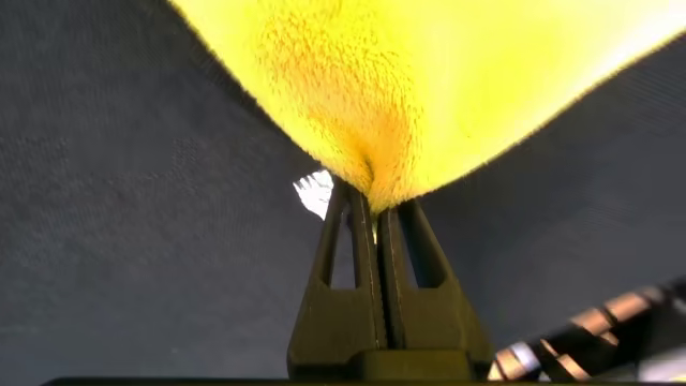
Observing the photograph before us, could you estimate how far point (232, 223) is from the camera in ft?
0.552

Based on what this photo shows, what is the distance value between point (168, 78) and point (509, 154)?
151 millimetres

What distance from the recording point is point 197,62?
0.124m

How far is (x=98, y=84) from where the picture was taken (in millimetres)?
124

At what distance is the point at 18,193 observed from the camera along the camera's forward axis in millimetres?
145

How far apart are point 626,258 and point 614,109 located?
12.3 cm

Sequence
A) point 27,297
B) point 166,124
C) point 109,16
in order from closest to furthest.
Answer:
point 109,16 < point 166,124 < point 27,297

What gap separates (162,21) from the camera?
11.5 centimetres

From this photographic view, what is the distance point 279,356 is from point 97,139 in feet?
0.594

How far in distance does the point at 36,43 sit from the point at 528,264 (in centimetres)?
26.0

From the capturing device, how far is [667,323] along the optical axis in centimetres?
30.4

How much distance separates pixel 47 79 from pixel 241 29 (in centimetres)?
7.7

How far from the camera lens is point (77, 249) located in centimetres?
16.6

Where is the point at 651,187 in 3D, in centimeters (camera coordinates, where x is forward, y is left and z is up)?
(18.8, -17.3, 0.3)

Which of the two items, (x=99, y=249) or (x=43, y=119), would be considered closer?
(x=43, y=119)

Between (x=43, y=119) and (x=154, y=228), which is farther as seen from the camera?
(x=154, y=228)

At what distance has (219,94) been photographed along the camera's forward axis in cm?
13.1

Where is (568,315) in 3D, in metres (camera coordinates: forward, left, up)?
(0.258, -0.175, -0.093)

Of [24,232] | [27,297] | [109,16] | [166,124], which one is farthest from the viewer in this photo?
[27,297]

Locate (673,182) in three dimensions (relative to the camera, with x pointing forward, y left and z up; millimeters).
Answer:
(188, -185, 5)

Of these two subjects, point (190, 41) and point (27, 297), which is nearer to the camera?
point (190, 41)

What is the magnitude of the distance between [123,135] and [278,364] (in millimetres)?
188

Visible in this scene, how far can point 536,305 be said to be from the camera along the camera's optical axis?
24.3 centimetres
